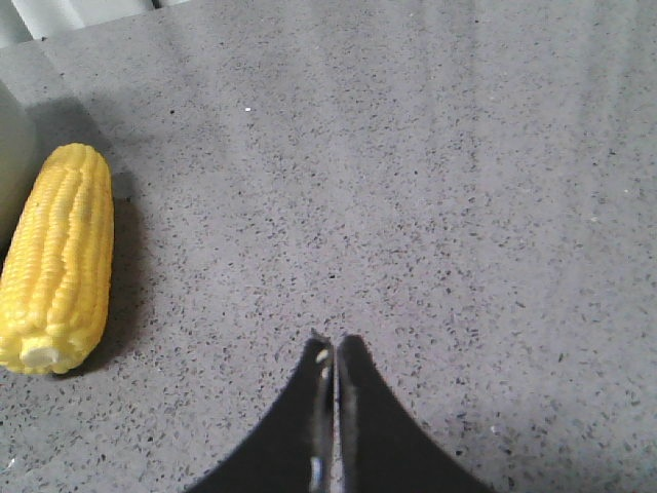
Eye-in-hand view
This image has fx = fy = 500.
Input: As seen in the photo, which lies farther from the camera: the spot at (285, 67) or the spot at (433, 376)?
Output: the spot at (285, 67)
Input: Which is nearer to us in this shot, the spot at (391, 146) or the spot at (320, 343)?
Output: the spot at (320, 343)
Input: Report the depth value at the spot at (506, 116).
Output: 31.2 cm
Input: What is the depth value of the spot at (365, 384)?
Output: 9.1 cm
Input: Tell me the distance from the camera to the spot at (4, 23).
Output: 57.5 cm
